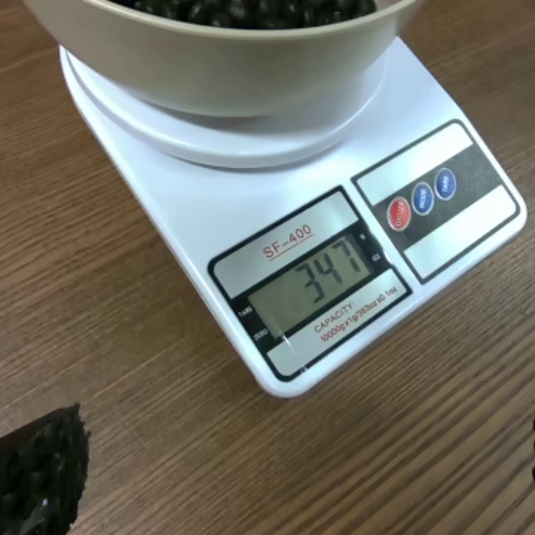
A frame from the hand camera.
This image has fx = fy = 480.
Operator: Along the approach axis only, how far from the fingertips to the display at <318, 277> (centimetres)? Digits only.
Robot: 10.5
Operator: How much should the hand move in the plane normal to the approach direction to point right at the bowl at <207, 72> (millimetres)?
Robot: 32 to the left and 62 up
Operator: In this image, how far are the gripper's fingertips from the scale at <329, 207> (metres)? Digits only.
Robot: 0.125
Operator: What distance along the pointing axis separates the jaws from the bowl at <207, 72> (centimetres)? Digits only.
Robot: 7.7
